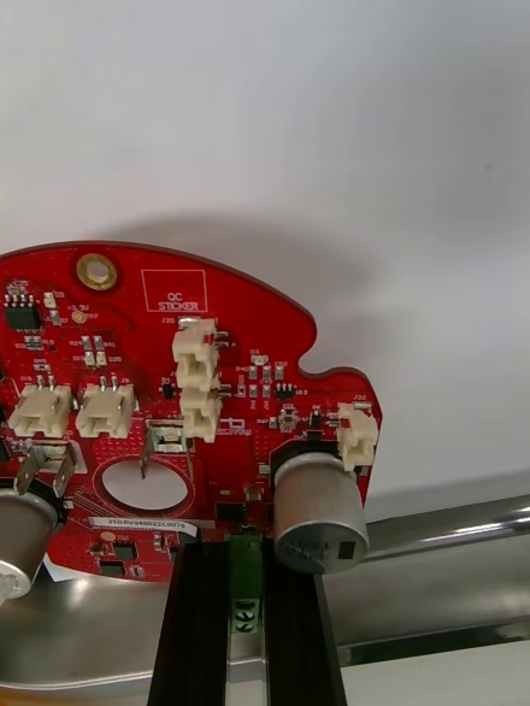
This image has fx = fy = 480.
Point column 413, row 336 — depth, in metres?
Looks like 0.112 m.
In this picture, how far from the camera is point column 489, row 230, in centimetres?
Approximately 10.0 cm.
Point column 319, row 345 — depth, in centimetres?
Roughly 11.1 cm from the viewpoint.
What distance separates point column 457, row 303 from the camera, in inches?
The camera is 4.3 in from point column 457, row 303.
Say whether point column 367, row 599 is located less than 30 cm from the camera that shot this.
yes
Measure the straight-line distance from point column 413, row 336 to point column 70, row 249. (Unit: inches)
That's roughly 3.0 in.
